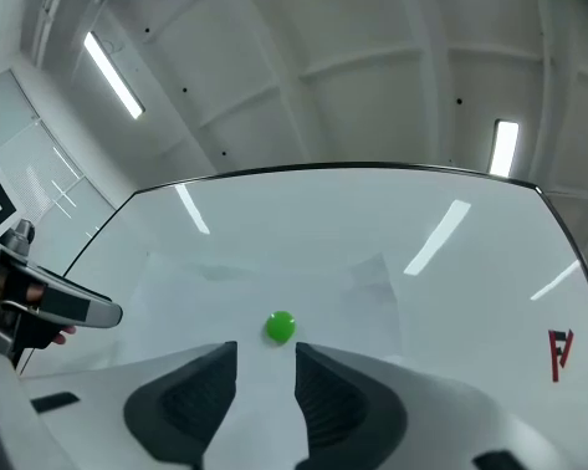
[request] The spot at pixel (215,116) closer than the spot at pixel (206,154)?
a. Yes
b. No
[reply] a.
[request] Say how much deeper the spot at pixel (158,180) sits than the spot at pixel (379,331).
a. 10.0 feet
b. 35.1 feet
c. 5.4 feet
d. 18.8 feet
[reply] a.
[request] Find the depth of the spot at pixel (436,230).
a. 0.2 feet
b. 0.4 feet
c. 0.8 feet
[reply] c.
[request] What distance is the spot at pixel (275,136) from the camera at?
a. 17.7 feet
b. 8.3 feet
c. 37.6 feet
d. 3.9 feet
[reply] b.
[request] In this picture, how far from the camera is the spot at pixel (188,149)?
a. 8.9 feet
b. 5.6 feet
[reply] a.
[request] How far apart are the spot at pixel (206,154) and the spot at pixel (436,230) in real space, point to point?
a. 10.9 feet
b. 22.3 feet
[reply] a.
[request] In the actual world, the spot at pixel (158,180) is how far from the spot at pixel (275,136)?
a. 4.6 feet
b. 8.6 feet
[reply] b.
